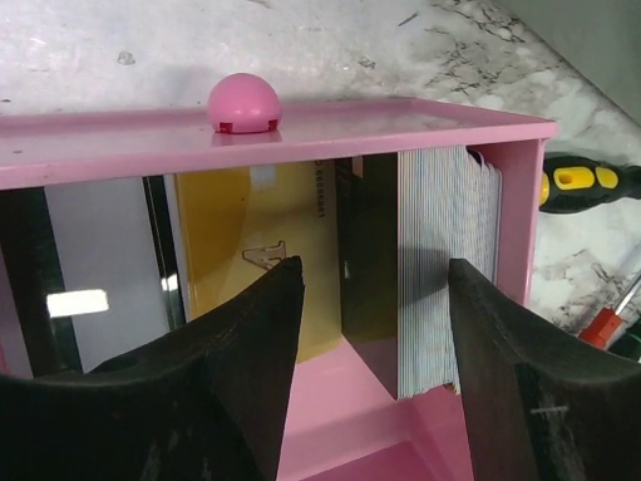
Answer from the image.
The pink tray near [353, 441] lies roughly 11.8 centimeters from the fingertips.
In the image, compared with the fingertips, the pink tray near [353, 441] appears lower.
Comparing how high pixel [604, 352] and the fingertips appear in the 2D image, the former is lower.
